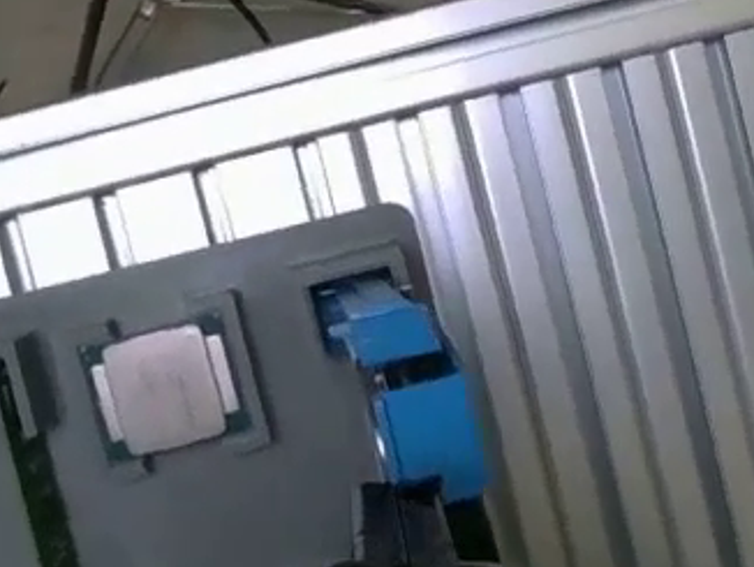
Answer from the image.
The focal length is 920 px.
Tearing strips off a print of this image starting at its bottom, which of the chip at <165, 383> or the fixture is torn away first?

the chip

Does the fixture fall short of being as far from the camera as the disk?

no

Suppose a depth sensor read the disk as exactly as far away as the fixture, and the reading for the fixture was accurate. Was the reading for the disk too low or too high?

too high

If this photo were printed on thin paper and viewed through the back against a light, would the chip at <165, 383> appear to the right or left of the fixture?

right

If the image is read out row by row starting from the top, is the disk reached before the fixture?

no

Suppose the disk and the fixture swapped positions. From the camera's view, which side of the disk would the fixture sit on, left or right?

right

